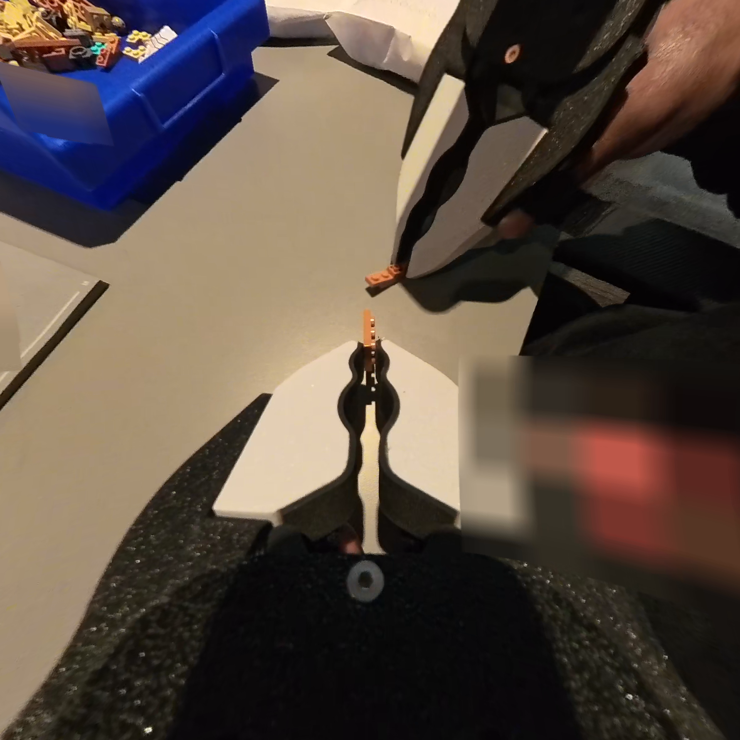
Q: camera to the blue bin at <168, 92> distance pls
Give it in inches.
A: About 7.8 in.
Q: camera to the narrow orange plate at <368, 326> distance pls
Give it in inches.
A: About 5.5 in.
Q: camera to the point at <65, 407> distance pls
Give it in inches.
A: About 6.3 in.
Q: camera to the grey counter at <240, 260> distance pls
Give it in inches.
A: About 7.9 in.
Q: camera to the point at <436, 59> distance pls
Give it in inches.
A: About 6.1 in.
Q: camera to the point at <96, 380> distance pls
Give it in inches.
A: About 6.6 in.
